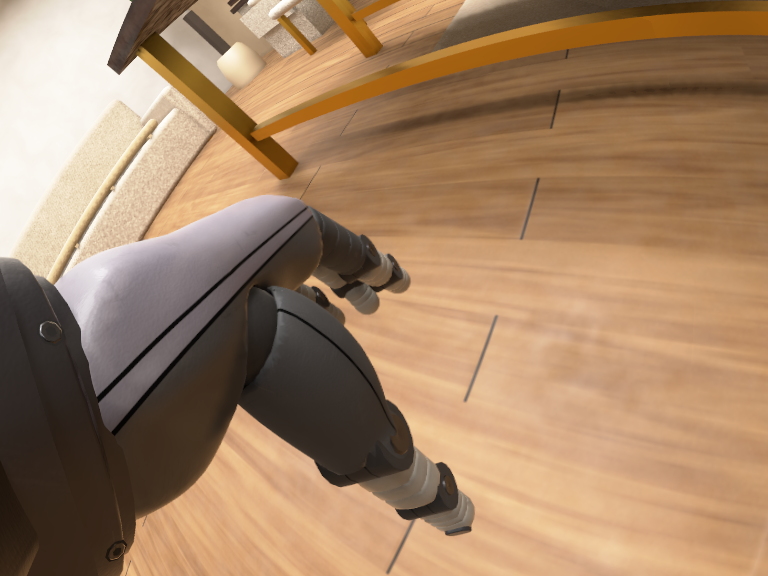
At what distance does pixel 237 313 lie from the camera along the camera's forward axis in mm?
67

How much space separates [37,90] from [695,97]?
4.979 m

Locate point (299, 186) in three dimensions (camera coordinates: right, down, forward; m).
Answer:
(-0.276, -0.332, 1.242)

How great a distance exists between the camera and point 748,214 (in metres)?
0.389

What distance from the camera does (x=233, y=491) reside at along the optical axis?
719mm

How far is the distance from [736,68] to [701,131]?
9.20 inches

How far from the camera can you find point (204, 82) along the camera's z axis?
1050 millimetres

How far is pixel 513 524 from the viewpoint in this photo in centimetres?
40.9

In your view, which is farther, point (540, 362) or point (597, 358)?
point (540, 362)

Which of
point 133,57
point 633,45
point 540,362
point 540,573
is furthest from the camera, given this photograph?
point 133,57

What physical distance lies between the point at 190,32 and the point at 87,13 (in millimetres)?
1359

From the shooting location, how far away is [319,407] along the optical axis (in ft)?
0.259

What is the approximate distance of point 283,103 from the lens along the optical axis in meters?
2.012

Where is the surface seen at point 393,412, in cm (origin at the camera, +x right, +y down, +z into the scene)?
(0.3, 3.4, 10.4)

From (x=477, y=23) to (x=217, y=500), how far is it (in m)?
1.597

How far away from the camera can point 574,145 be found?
65.0 cm

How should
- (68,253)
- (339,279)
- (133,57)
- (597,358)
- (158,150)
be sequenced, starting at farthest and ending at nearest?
(158,150) → (68,253) → (133,57) → (597,358) → (339,279)

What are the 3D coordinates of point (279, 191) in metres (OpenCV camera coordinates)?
(-0.367, -0.339, 1.325)

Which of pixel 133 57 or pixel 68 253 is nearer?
pixel 133 57

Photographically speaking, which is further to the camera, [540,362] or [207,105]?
[207,105]

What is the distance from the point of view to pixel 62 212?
269.0 centimetres

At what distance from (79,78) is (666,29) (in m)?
4.851

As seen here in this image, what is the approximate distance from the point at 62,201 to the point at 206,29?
213.9 cm
